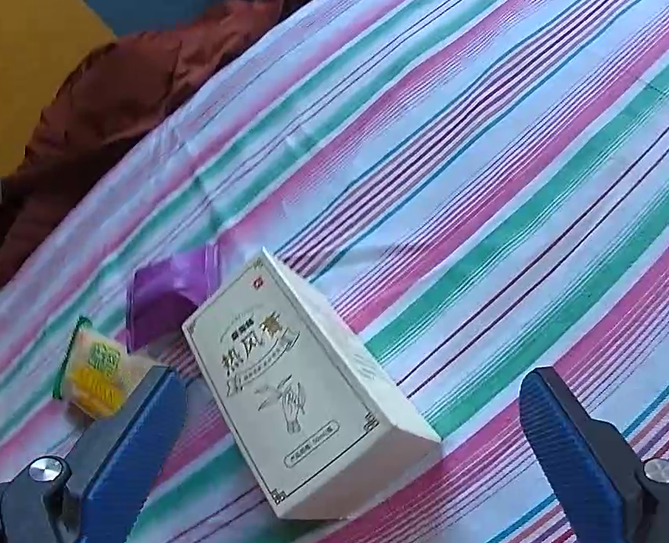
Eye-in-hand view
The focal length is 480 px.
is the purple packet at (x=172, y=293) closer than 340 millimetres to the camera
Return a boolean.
True

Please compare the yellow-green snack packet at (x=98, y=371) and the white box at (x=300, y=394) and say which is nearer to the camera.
white box

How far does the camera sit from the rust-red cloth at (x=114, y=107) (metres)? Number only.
0.45

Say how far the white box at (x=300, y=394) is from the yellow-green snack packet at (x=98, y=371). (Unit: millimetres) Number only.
167

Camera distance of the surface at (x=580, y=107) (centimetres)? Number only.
21

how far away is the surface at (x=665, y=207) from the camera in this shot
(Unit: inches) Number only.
7

